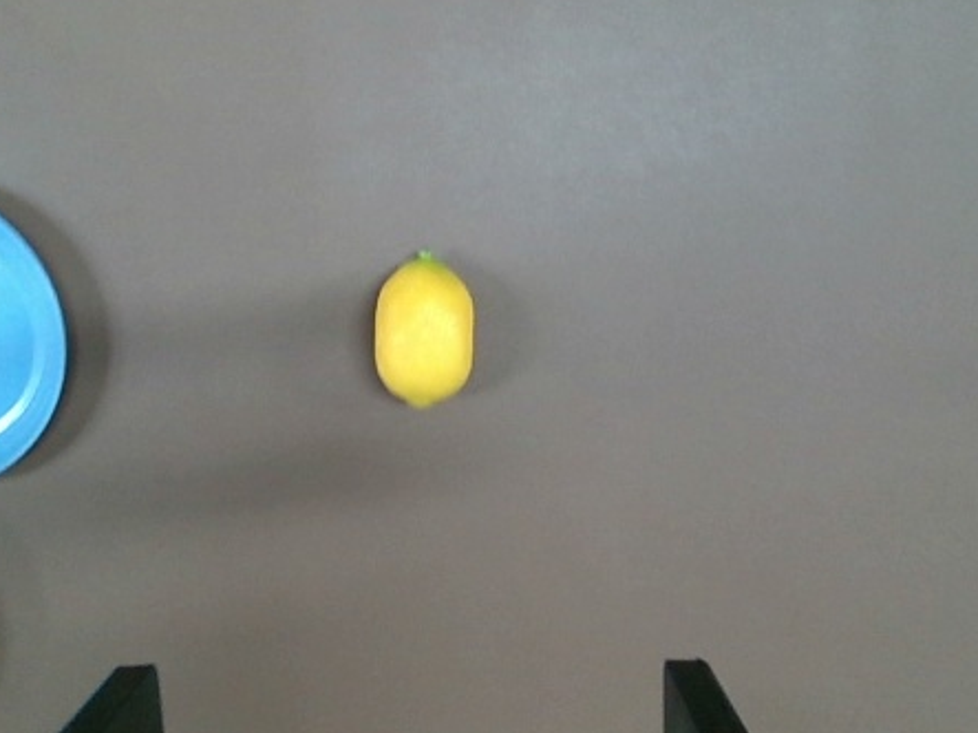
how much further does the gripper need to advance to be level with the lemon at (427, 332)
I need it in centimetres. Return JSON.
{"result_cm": 33.7}

